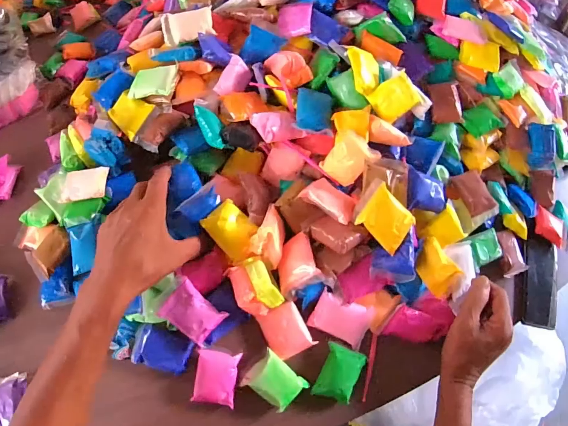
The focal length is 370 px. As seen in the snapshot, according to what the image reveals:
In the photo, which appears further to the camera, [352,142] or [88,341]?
[352,142]

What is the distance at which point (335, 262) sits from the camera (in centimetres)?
39.3

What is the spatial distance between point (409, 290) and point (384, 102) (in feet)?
0.730

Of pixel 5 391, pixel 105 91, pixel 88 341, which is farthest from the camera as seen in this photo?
pixel 105 91

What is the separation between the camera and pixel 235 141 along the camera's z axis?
438mm

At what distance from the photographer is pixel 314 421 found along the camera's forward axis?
0.372 metres

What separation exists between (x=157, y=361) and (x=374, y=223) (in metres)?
0.281

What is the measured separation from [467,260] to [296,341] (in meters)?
0.240

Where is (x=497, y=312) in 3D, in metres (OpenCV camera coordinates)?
(0.251, 0.105, 0.365)

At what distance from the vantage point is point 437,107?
0.454 metres

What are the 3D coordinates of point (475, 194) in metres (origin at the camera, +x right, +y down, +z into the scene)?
(0.248, -0.026, 0.432)

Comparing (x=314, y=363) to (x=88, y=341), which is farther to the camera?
(x=314, y=363)

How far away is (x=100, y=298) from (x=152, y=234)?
3.24 inches

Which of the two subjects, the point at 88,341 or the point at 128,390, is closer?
the point at 88,341

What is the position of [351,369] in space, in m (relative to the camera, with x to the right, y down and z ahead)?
(0.081, 0.170, 0.383)

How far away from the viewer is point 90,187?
1.367 ft

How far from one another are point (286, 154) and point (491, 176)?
0.296 meters

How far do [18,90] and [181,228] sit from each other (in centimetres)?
38.1

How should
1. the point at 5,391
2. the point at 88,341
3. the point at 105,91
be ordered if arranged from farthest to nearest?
the point at 105,91 > the point at 5,391 > the point at 88,341

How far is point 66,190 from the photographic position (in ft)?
1.350

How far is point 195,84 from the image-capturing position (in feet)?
1.521

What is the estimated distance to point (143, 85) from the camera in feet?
1.419

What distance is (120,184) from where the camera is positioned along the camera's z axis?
449mm
